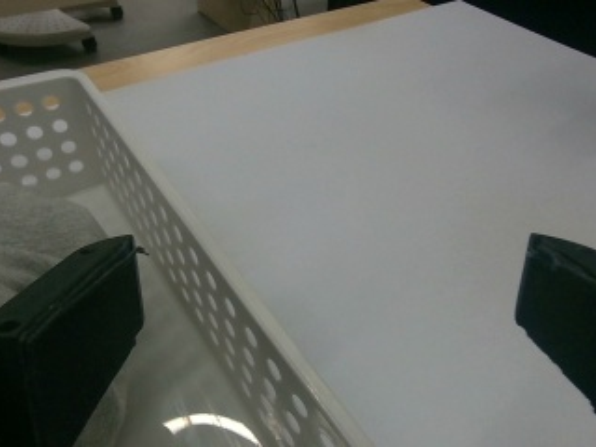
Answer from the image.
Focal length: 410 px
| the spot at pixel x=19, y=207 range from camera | 6 inches |
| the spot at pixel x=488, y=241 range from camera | 11 inches |
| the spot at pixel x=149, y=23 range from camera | 76 inches |
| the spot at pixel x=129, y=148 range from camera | 8 inches |
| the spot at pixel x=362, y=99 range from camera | 16 inches |
